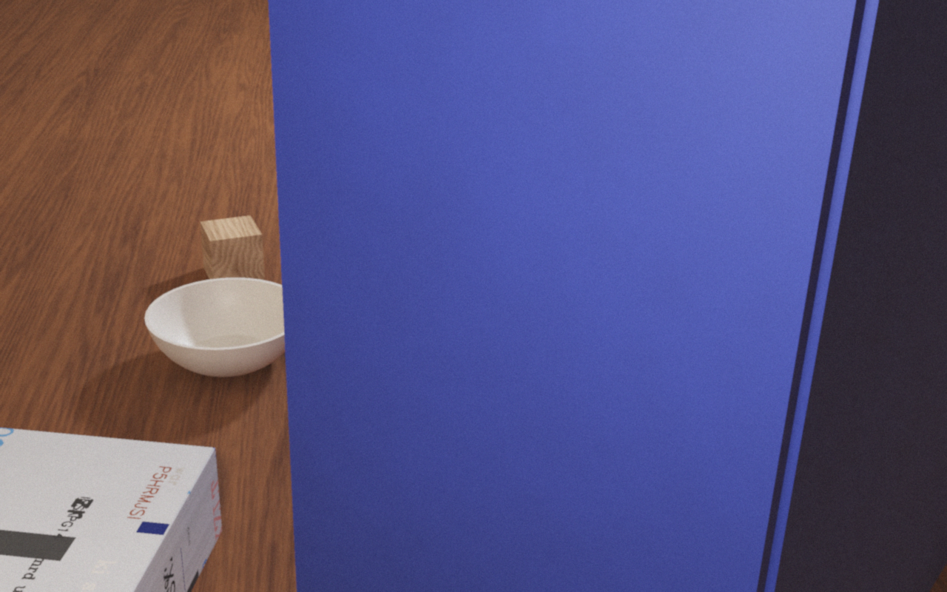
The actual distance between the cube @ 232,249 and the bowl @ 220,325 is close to 99 mm.
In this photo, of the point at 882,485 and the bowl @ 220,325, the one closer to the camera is the point at 882,485.
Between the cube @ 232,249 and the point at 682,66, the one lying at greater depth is the cube @ 232,249.
